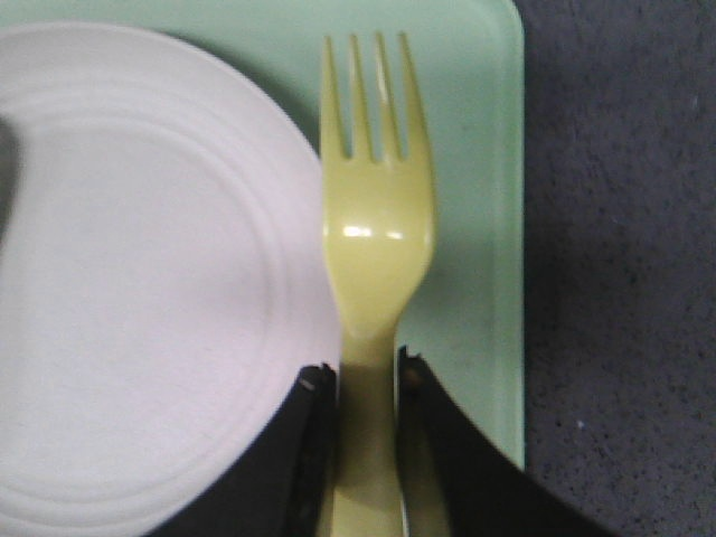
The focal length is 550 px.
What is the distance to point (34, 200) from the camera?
0.782 ft

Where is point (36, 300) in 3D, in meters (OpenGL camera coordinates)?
(-0.135, -0.019, -0.236)

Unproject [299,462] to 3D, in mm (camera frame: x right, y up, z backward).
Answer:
(-8, -29, -77)

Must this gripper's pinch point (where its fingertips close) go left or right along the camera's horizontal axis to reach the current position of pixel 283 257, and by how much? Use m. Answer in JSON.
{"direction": "left", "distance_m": 0.034}

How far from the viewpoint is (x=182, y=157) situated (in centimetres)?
24.0

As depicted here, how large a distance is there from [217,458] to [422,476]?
17.3 centimetres

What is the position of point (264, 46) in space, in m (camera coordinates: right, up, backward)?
(-0.039, 0.091, -0.242)

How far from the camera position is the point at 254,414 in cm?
23.5

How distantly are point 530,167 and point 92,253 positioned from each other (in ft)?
0.64

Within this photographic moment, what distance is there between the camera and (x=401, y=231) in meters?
0.12

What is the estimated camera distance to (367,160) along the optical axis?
0.12 meters

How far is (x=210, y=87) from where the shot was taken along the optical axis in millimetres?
241

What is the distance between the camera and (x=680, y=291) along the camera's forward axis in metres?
0.24

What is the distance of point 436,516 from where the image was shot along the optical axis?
6.9 centimetres

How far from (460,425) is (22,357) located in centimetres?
21.7

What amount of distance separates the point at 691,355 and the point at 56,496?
0.28m

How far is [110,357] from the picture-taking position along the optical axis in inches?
9.28

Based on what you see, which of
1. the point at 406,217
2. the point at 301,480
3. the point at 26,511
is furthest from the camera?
the point at 26,511

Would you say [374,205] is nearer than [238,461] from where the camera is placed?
No

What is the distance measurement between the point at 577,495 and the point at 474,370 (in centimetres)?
6.9

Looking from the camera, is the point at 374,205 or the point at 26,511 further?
the point at 26,511

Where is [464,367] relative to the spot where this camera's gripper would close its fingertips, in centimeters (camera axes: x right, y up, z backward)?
(4.5, -1.6, -12.1)

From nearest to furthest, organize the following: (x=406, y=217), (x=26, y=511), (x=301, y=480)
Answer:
(x=301, y=480), (x=406, y=217), (x=26, y=511)

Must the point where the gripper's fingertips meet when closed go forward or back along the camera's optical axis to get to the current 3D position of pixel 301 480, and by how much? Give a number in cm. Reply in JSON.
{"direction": "back", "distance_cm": 4.3}

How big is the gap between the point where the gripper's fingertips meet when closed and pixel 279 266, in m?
0.13

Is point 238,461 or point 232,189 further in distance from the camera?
point 232,189

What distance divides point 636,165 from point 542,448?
130 millimetres
